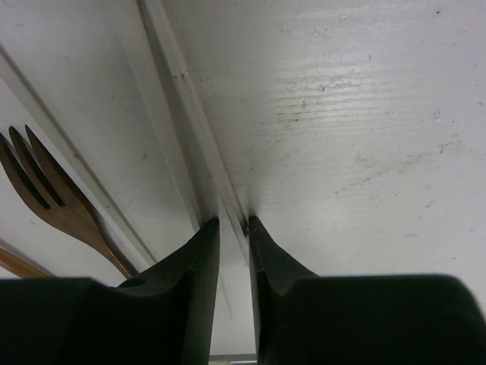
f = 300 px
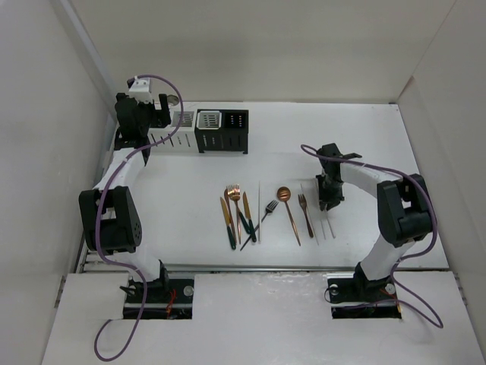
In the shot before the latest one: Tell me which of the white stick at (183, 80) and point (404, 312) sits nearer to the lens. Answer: Point (404, 312) is nearer.
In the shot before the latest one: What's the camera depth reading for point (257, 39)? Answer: About 0.092 metres.
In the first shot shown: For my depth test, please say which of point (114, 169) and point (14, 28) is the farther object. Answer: point (114, 169)
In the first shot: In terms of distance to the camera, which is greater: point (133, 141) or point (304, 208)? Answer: Point (304, 208) is further.
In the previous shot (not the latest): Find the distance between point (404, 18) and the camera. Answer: Depth: 0.089 metres.
